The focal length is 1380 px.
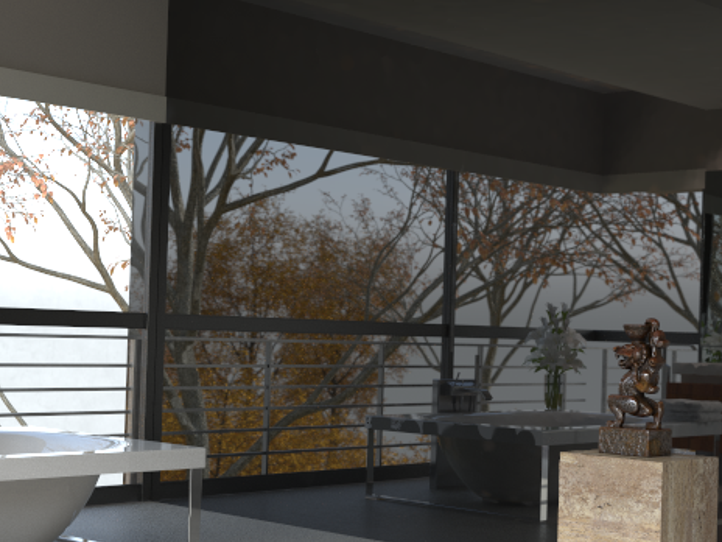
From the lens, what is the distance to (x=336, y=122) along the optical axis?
7.02 metres

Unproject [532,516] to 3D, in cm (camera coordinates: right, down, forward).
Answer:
(76, 108, 603)

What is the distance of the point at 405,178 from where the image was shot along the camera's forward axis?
667cm

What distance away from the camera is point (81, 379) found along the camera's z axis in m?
9.56

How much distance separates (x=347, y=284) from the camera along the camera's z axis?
22.7ft

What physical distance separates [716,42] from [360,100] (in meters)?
1.99

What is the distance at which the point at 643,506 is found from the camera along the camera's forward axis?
142 inches

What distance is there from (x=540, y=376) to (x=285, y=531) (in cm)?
166

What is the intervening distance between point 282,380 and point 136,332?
16.7ft

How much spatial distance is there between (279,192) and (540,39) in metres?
1.79

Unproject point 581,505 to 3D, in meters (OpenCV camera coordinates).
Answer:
(0.60, 0.64, 3.74)

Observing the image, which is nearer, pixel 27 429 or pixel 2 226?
pixel 27 429

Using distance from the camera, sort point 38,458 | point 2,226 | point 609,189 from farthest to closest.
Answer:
point 2,226, point 609,189, point 38,458

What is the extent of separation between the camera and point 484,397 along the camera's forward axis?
6260 mm

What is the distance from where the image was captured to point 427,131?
659 cm

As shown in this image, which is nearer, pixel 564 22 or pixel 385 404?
pixel 564 22

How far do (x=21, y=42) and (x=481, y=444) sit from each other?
10.7 feet

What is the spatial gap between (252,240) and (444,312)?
1.42m

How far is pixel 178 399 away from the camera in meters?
7.80

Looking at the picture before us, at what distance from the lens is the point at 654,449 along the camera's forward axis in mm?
3725

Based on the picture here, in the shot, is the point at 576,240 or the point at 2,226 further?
the point at 2,226

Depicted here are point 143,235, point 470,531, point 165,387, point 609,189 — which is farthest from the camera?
point 143,235

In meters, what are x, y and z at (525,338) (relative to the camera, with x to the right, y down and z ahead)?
(0.73, 0.30, 6.12)
